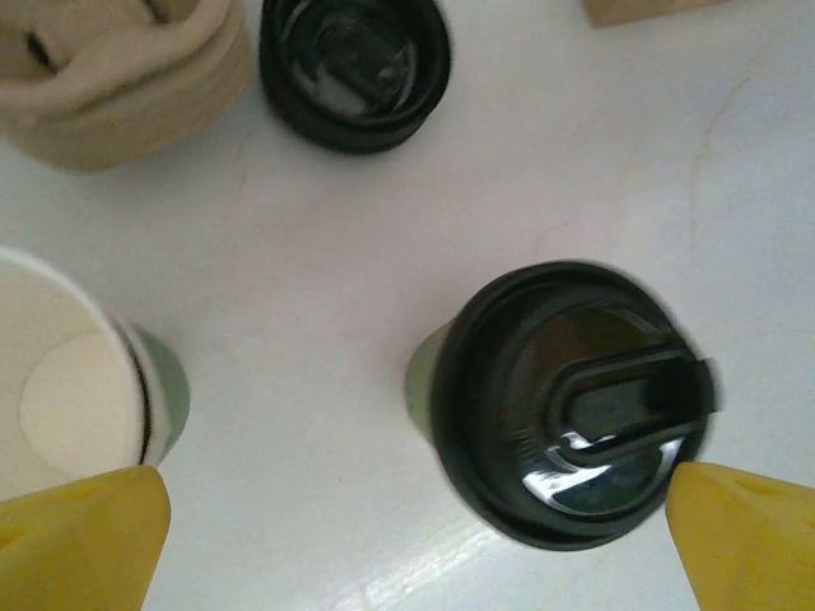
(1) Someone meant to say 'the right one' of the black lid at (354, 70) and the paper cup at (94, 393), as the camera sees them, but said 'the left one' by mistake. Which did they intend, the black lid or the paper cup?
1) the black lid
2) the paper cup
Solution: 1
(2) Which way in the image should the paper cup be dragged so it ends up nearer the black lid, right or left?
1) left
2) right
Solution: 2
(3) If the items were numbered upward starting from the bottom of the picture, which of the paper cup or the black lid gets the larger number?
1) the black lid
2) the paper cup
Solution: 1
